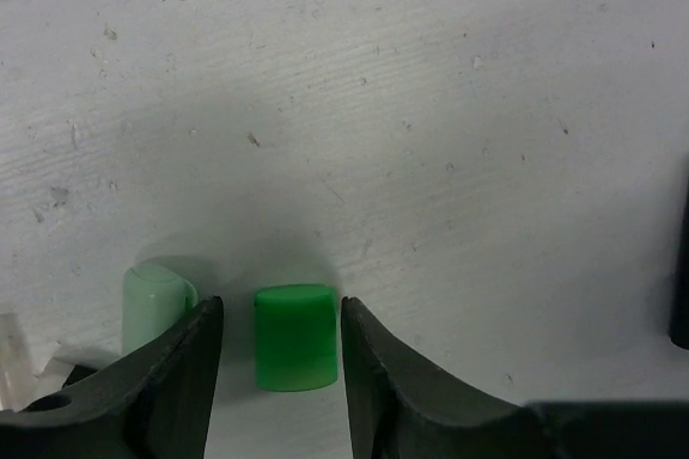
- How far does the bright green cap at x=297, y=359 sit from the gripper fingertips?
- approx. 1.7 cm
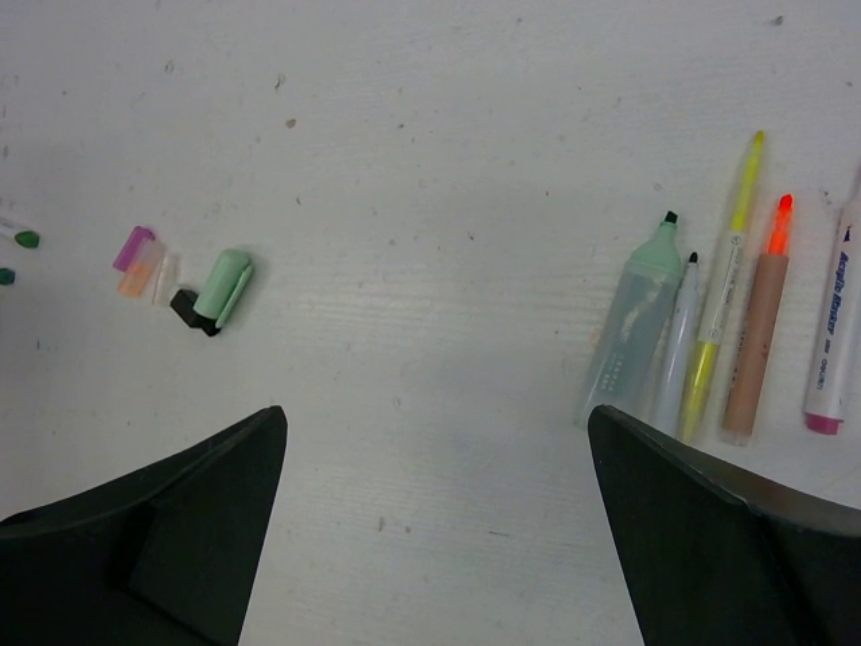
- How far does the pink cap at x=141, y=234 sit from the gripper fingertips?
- approx. 27.6 cm
